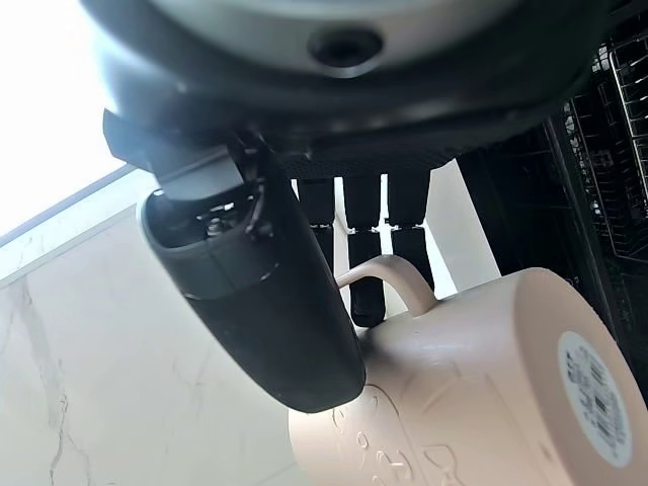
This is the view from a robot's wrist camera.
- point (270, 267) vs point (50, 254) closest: point (270, 267)
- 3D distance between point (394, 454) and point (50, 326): 91 centimeters
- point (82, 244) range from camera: 69 centimeters
